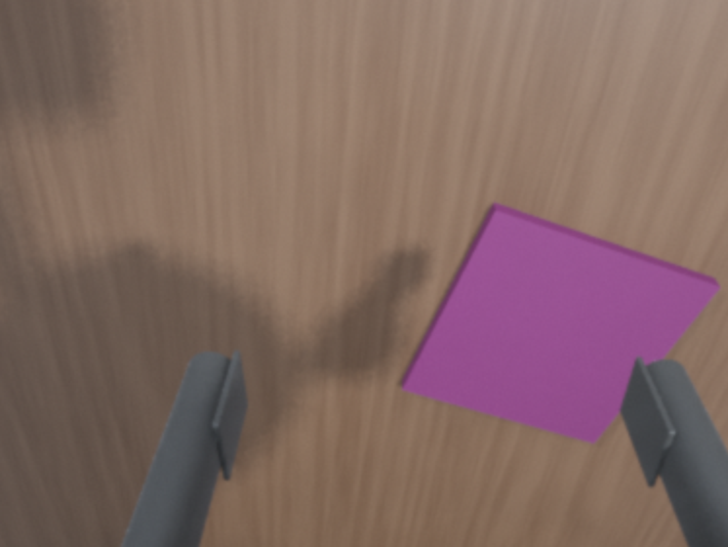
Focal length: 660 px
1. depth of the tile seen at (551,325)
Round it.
approximately 26 cm
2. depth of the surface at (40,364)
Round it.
approximately 30 cm
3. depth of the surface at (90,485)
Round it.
approximately 34 cm
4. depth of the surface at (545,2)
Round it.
approximately 20 cm
